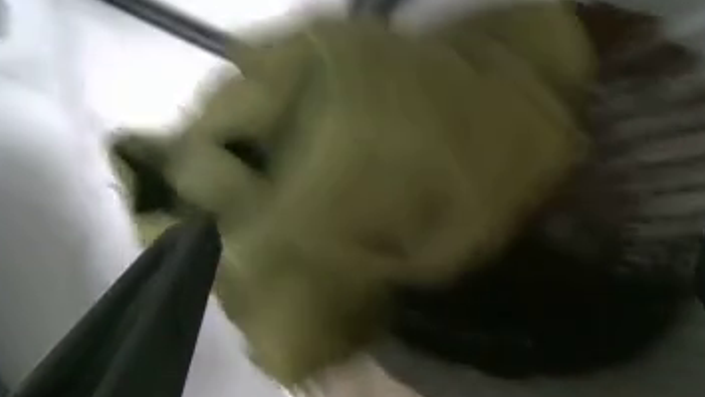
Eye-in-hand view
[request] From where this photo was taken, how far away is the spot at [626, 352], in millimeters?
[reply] 541 mm from the camera.
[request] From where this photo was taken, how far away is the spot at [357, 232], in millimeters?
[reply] 180 mm from the camera.
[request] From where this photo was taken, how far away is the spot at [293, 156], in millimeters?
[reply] 170 mm from the camera.
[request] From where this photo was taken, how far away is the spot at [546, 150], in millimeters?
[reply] 199 mm from the camera.
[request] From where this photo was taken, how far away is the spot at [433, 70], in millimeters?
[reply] 164 mm from the camera.
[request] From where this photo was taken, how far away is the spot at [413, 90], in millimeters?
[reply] 159 mm from the camera.
